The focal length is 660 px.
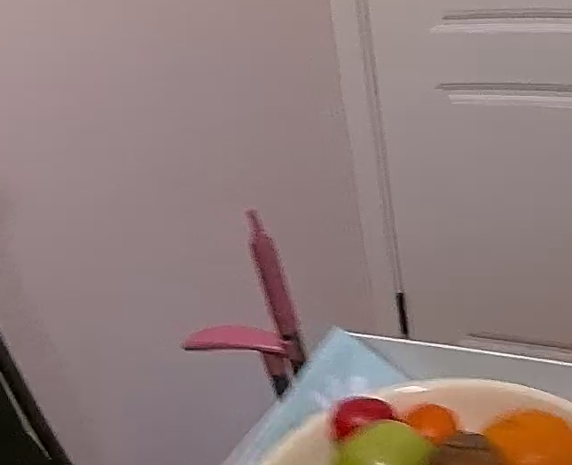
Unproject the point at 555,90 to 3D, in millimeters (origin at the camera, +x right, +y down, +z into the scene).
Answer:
(470, -280, 1127)

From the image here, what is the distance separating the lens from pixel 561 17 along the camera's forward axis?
1072mm

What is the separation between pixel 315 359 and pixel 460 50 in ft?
3.153

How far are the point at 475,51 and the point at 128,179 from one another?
679 millimetres

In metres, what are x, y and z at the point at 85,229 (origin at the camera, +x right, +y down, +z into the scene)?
(-0.261, -0.015, 0.840)

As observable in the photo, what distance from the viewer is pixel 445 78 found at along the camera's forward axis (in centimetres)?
123.6

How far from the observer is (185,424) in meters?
1.004

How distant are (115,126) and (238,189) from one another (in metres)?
0.283

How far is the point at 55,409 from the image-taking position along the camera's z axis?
79.3 cm

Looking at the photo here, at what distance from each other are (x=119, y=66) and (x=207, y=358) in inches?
18.76

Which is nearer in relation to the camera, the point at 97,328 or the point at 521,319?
the point at 97,328

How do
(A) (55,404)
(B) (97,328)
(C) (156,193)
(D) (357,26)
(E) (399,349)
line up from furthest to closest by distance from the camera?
(D) (357,26) > (C) (156,193) > (B) (97,328) > (A) (55,404) > (E) (399,349)

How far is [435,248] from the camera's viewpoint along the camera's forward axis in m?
1.396

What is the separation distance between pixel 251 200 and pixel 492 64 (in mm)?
505

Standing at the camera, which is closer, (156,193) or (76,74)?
(76,74)

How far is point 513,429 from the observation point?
29.1 centimetres

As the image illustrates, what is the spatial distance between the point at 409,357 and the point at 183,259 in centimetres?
64.0

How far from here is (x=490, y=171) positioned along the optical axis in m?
1.258

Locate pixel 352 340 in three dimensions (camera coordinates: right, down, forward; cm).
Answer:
(4.1, 6.7, 40.9)

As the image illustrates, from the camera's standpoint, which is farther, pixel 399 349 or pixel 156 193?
pixel 156 193

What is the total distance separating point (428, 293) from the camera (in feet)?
4.759

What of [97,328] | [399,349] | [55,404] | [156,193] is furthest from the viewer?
[156,193]

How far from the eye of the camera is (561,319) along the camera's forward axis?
1294 millimetres
